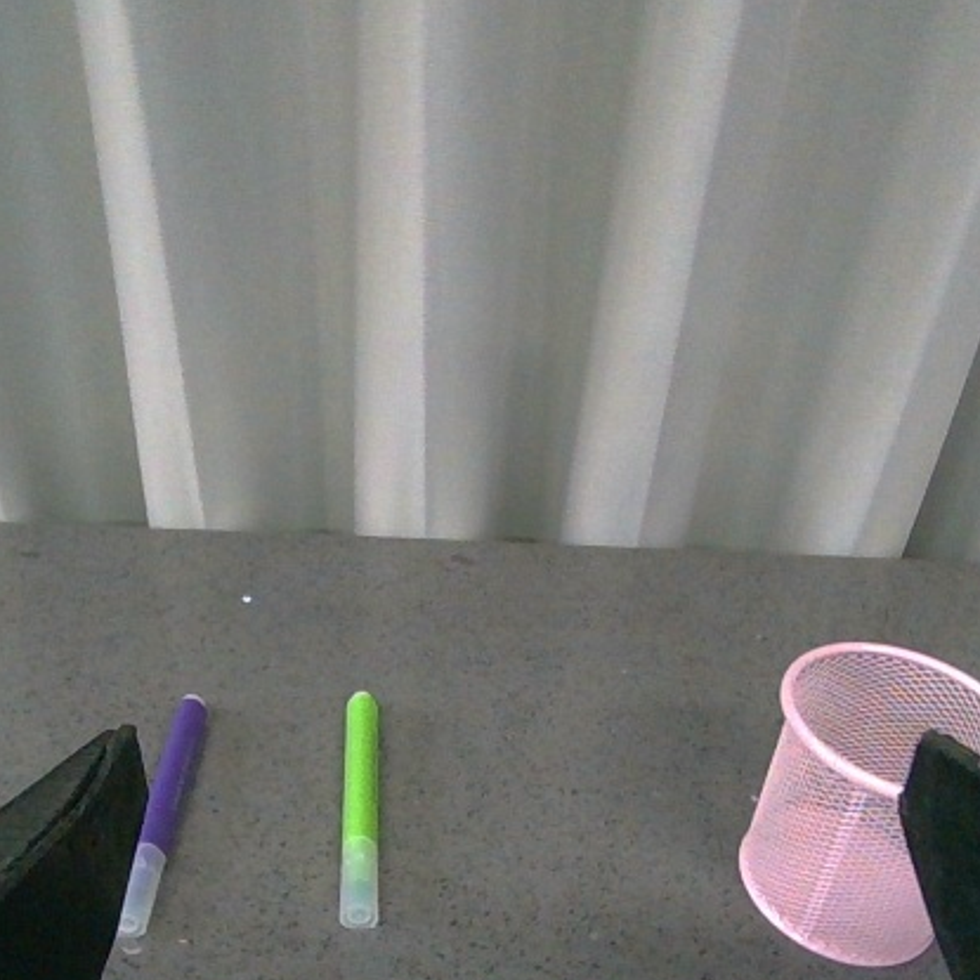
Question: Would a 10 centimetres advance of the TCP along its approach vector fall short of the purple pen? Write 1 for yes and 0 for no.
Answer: 1

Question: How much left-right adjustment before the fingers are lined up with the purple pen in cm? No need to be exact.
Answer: 13 centimetres left

